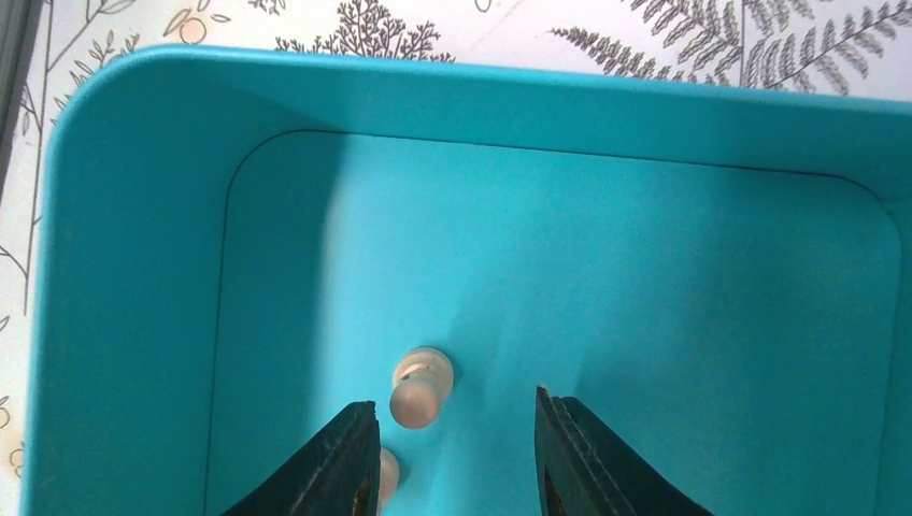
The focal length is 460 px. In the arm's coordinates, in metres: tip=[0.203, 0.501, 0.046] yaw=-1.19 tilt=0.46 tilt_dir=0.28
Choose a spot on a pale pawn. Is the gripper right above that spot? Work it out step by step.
Pale pawn: at (419, 387)
Where the gripper would land: (463, 388)
Gap right in the image ≈ -0.010 m
Gap up in the image ≈ 0.006 m
Image right, in the arm's axes = (cos(yaw), sin(yaw)) = (cos(-1.19), sin(-1.19)) = (0.372, -0.928)
Image up, in the arm's axes = (-sin(yaw), cos(yaw)) = (0.928, 0.372)
Move = gap right · image right + gap up · image up = -0.010 · (0.372, -0.928) + 0.006 · (0.928, 0.372) = (0.002, 0.012) m
New position = tip + move = (0.203, 0.501) + (0.002, 0.012) = (0.205, 0.513) m
Length of the move = √(0.002² + 0.012²) = 0.012 m
Lined up (within 0.02 m)? 0.012 < 0.02, so yes
